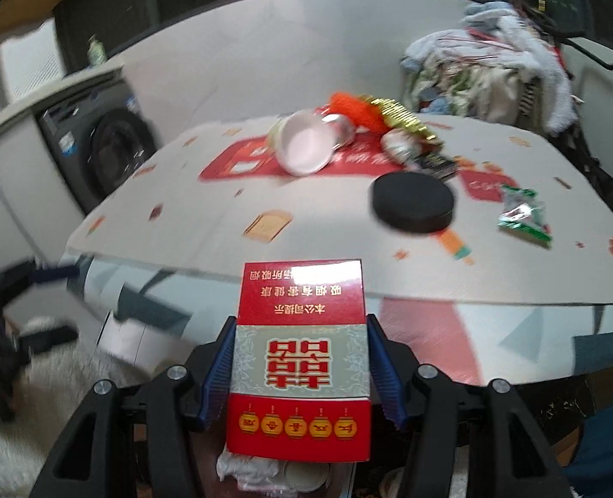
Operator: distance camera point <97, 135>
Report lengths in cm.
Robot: Around 74.7 centimetres.
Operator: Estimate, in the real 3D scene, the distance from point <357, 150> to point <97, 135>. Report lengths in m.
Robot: Straight line: 1.050 metres.
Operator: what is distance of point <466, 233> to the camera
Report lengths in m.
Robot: Estimated at 0.223 metres.
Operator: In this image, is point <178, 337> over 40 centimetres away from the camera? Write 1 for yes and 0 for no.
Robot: 0
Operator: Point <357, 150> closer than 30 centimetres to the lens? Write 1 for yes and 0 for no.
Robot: 0
